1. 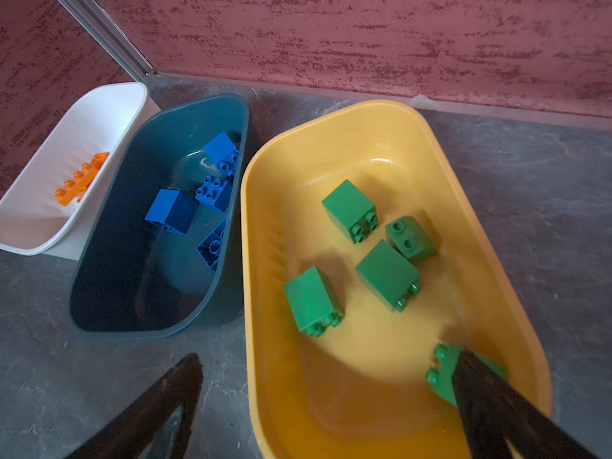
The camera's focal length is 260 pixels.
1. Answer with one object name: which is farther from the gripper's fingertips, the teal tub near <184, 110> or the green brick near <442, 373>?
teal tub
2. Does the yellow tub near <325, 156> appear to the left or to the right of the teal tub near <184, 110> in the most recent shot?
right
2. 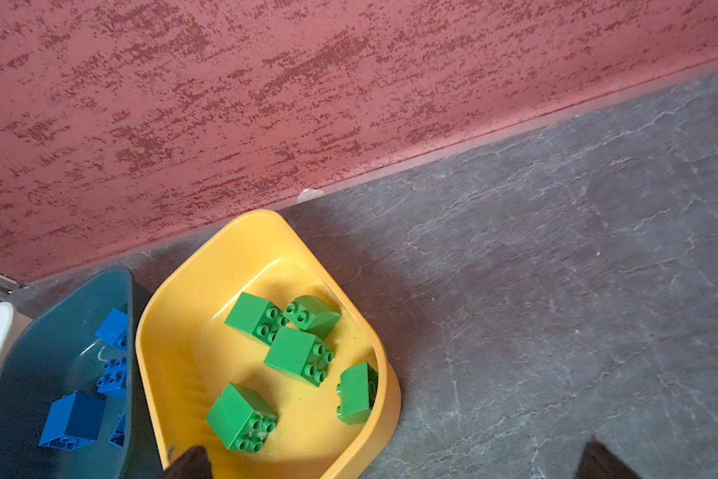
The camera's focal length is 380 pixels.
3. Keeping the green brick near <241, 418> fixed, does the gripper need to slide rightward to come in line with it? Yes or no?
No
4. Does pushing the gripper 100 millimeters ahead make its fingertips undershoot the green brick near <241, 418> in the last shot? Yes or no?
Yes
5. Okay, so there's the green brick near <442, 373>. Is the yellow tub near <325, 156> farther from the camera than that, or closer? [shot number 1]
farther
